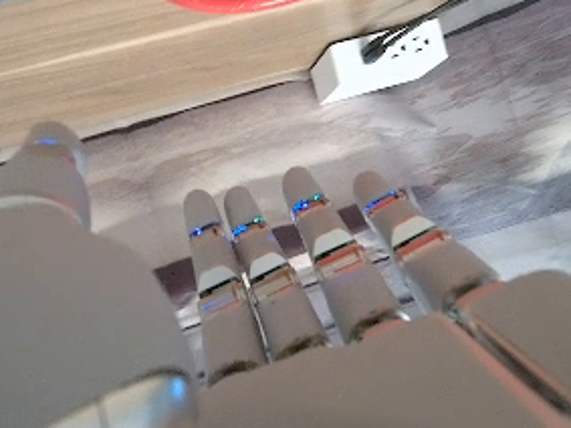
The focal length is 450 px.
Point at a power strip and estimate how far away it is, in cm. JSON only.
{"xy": [346, 79], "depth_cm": 51.0}
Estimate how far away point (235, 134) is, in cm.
53.5
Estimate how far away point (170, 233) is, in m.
0.493
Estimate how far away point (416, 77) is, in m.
0.566
